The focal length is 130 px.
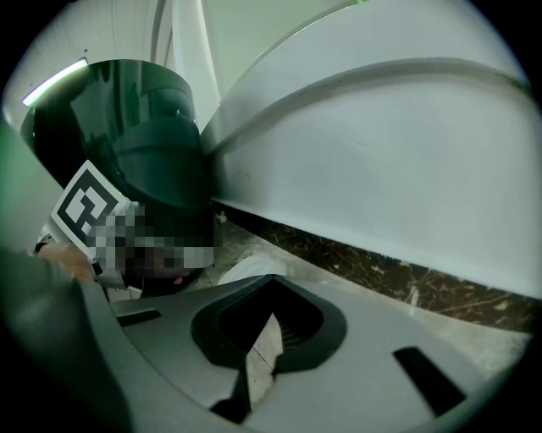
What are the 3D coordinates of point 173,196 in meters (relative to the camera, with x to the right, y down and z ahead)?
(-0.240, -0.042, 0.264)

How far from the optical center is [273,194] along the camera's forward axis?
0.992 ft

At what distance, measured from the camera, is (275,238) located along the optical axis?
0.356 metres

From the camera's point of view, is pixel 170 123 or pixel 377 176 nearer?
pixel 377 176

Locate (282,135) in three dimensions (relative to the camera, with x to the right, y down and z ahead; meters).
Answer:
(0.019, -0.143, 0.212)

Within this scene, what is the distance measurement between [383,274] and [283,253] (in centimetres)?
23.9

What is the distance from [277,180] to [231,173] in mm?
232

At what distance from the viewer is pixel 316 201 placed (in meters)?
0.220

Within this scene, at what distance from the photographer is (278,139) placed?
0.223 meters

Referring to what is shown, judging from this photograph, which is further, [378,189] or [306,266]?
[306,266]

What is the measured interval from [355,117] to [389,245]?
17.9 cm

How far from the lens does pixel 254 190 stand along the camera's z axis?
14.18 inches

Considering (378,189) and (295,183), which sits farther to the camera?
(295,183)

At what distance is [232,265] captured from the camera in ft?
1.128

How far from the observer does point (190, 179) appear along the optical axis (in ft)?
1.008

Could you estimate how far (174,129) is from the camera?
23.2cm

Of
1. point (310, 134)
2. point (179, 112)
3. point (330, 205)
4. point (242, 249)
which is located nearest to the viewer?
point (310, 134)

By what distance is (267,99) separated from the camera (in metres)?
0.171

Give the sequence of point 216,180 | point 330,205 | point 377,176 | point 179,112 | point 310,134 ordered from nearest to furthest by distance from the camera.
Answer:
point 377,176 → point 310,134 → point 330,205 → point 179,112 → point 216,180

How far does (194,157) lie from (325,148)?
1.091 feet

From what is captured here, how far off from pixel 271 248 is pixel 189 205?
0.262 m

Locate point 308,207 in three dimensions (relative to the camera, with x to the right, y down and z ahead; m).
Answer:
(0.070, -0.012, 0.238)

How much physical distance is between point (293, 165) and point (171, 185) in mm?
283
